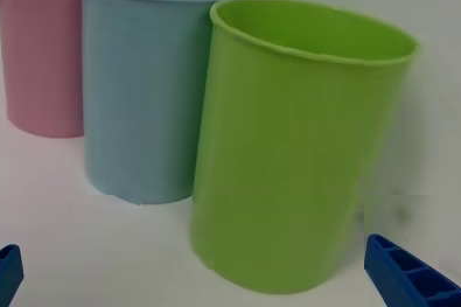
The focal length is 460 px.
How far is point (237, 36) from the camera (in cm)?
32.0
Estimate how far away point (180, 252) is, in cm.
43.4
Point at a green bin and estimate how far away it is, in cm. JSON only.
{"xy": [290, 124], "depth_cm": 32.5}
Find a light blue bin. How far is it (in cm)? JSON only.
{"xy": [146, 48], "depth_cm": 40.6}
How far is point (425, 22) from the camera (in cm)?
40.1
